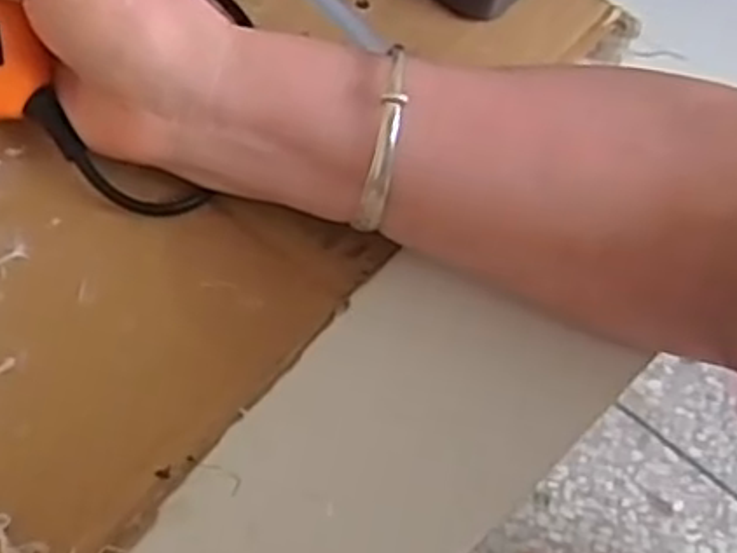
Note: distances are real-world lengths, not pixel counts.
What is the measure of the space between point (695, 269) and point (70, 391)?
19.7 centimetres

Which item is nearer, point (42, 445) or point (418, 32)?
point (42, 445)

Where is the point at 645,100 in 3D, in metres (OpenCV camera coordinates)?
(0.085, -0.055, 0.335)

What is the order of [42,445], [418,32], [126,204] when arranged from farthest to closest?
[418,32], [126,204], [42,445]

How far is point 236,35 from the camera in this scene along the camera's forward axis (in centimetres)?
32.4

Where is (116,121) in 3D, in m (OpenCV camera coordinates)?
(-0.085, -0.052, 0.335)

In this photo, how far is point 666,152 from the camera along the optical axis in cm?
32.3

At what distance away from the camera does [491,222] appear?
0.33 metres

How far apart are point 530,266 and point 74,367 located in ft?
0.50

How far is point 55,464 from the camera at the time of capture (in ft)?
0.99

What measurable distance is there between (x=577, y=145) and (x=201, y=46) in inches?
4.77

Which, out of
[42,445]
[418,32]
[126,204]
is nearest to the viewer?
[42,445]

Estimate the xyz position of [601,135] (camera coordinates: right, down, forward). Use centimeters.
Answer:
(7.1, -4.3, 32.8)

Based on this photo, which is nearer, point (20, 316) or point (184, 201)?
point (20, 316)

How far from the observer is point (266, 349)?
0.34m

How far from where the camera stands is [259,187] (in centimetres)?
34.7

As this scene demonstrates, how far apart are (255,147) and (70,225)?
0.240 ft

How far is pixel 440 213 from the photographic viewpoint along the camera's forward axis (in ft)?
1.10

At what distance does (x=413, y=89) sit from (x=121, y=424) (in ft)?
0.47

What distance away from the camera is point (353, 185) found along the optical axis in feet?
1.11

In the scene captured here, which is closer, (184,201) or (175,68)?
(175,68)

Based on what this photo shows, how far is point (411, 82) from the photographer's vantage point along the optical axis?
336 mm
